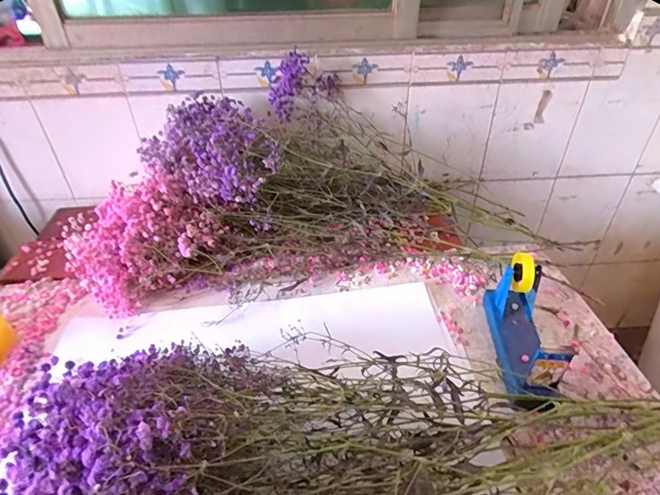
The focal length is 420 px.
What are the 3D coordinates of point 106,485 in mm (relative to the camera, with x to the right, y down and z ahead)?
(-187, 199, 351)

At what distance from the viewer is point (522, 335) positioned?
632 millimetres

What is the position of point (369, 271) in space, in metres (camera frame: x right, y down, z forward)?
(0.075, 0.045, 0.789)

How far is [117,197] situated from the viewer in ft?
2.48

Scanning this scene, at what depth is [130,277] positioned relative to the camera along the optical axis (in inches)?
28.65

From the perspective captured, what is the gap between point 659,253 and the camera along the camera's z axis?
128.7 cm

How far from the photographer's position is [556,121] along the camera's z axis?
3.280 feet

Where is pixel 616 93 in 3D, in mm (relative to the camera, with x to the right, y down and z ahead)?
(663, -357, 967)

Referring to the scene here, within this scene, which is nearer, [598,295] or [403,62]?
[403,62]

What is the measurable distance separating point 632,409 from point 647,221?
0.90 m

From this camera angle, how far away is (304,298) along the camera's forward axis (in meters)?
0.75

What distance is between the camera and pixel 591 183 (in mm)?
1118

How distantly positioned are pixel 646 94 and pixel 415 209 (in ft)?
2.10

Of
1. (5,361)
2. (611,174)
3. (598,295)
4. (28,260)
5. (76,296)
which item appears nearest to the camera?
(5,361)

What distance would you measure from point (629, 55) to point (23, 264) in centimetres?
135.8

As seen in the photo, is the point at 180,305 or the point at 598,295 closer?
the point at 180,305

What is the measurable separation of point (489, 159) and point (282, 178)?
0.57m

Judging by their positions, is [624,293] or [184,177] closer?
[184,177]

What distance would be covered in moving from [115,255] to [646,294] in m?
1.59

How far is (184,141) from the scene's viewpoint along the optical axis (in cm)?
78.7

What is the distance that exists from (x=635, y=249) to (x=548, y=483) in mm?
1084

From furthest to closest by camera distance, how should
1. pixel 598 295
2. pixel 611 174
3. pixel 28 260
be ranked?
1. pixel 598 295
2. pixel 611 174
3. pixel 28 260

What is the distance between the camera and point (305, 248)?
80.0cm
